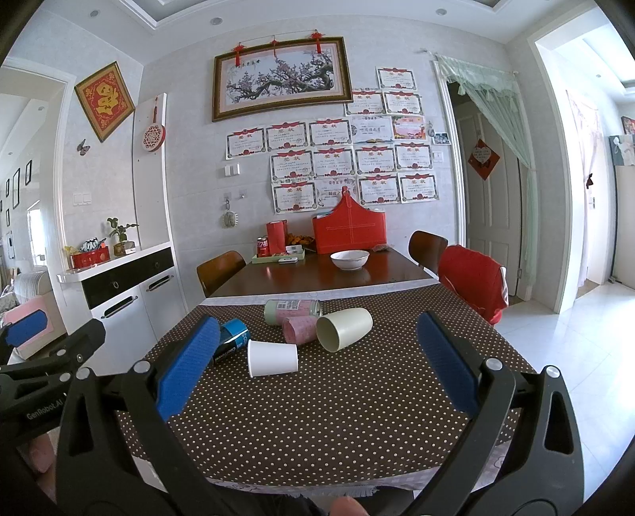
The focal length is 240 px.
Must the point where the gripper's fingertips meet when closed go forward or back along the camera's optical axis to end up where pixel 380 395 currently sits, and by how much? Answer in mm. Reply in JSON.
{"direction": "forward", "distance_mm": 196}

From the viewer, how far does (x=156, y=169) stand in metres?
1.48

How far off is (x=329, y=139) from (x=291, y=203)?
0.48 m

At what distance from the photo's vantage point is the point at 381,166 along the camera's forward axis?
150.4 cm

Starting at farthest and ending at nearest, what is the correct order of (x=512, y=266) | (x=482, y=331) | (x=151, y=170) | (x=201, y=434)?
(x=512, y=266) > (x=151, y=170) > (x=482, y=331) > (x=201, y=434)

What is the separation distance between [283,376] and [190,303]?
1.61 metres

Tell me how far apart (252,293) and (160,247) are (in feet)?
3.47

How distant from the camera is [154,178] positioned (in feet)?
4.90

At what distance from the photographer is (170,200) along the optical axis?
1.55 m

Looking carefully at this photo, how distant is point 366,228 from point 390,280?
568 millimetres

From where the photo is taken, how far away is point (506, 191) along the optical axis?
5.877 feet

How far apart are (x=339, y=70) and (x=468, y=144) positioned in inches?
64.28

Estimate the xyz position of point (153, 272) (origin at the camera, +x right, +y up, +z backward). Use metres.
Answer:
(-1.094, -0.188, -1.343)

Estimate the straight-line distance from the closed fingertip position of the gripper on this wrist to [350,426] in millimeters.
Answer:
262

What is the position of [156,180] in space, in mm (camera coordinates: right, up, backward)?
(-1211, 478, -1496)

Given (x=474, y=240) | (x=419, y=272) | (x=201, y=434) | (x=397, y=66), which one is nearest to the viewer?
(x=201, y=434)

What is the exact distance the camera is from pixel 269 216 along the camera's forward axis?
1.57m

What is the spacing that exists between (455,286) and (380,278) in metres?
0.30

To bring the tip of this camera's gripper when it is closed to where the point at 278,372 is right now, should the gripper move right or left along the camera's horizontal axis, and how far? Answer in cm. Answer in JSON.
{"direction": "left", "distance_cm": 7.4}

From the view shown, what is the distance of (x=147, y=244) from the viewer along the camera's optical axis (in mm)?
1580

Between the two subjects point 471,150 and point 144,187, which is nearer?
point 144,187

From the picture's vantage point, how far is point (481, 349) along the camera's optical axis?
0.37 metres

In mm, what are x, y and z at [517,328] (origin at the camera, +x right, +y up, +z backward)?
(1587, -673, -1393)

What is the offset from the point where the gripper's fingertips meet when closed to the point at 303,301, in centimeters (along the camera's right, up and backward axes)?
(-4.0, -10.2, -45.0)

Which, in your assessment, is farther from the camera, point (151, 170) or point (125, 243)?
point (151, 170)

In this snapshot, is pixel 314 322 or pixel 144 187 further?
pixel 144 187

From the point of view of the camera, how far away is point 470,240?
7.752ft
